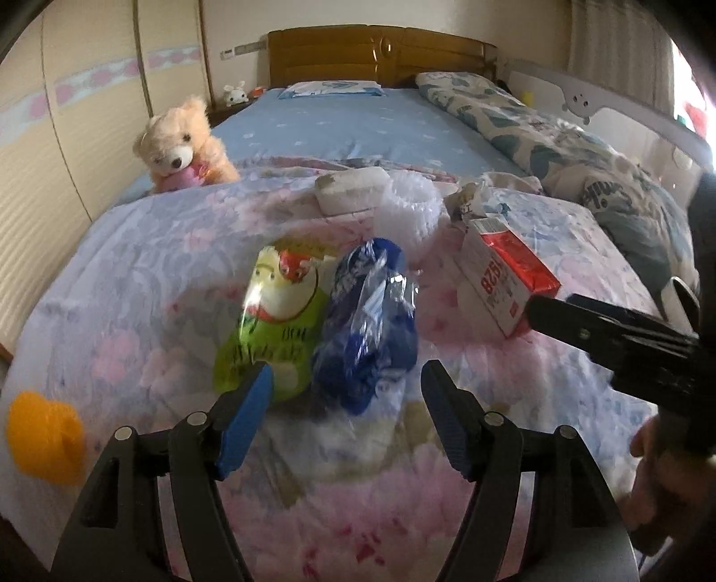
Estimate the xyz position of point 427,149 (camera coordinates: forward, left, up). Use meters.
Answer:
(0.668, -0.228, 0.401)

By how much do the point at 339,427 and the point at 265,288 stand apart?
9.3 centimetres

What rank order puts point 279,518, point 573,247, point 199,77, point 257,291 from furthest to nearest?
1. point 199,77
2. point 573,247
3. point 257,291
4. point 279,518

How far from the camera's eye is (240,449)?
0.074m

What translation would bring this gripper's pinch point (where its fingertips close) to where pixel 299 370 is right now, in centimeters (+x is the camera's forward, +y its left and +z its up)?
(0.4, 2.3, -0.4)

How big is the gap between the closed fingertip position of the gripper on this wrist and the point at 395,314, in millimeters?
37

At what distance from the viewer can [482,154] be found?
2.220 feet

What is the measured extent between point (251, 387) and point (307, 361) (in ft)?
0.162

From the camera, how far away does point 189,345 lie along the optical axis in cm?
17.7

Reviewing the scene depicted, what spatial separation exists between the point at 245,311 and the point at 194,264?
0.409 feet

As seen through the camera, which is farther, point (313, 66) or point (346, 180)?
point (313, 66)

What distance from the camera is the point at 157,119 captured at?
294 millimetres

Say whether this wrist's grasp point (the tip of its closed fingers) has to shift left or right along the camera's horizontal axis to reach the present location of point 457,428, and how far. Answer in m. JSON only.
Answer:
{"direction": "right", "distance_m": 0.035}

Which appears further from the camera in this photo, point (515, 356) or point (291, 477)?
point (515, 356)

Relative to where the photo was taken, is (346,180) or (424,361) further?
(346,180)

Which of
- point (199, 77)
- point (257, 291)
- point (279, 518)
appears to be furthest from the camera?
point (199, 77)

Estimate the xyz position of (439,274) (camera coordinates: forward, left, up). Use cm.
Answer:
(21.9, -7.8, 1.6)

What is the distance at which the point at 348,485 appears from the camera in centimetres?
11.6

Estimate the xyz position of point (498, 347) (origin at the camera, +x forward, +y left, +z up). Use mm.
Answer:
(169, -107, -37)

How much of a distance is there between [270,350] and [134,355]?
0.424ft

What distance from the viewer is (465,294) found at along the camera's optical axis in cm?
20.3

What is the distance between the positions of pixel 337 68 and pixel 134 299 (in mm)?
2175

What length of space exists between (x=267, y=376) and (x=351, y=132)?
2.834 ft

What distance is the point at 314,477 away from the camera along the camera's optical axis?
11.9 cm

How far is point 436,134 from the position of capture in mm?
790

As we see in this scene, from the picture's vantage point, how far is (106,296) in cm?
21.1

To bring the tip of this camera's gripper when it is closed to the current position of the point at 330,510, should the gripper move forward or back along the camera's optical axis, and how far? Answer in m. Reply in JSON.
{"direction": "back", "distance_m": 0.024}
